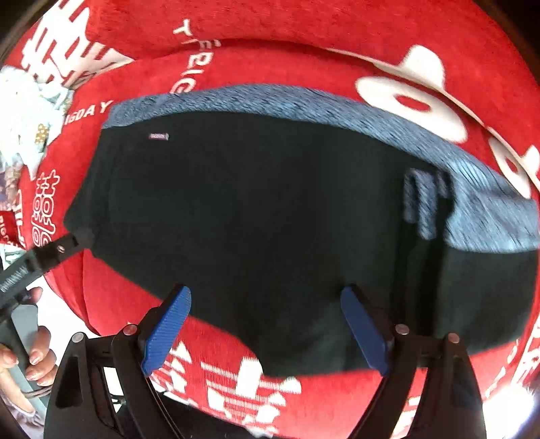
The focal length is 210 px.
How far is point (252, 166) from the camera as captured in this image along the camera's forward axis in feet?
0.502

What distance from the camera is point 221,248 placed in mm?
158

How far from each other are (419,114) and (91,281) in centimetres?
45.0

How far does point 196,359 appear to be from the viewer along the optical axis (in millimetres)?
183

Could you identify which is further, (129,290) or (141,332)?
(129,290)

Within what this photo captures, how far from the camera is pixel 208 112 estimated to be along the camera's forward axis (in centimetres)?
15.8

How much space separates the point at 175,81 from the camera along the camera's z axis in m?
0.203

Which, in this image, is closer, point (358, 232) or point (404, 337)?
point (404, 337)

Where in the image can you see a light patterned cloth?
[24,111]

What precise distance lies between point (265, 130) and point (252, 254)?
0.317ft

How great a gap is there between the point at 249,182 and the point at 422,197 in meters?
0.133

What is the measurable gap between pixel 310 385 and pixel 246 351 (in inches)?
2.94

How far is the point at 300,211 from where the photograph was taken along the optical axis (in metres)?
0.147

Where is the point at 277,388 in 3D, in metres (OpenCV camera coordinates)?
(0.013, 0.161, 0.168)

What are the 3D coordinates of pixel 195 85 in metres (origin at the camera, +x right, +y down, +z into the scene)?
(-0.084, -0.174, 0.196)

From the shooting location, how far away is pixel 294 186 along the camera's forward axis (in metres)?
0.148

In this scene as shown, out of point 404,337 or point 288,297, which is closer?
point 404,337

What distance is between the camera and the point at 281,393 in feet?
0.550
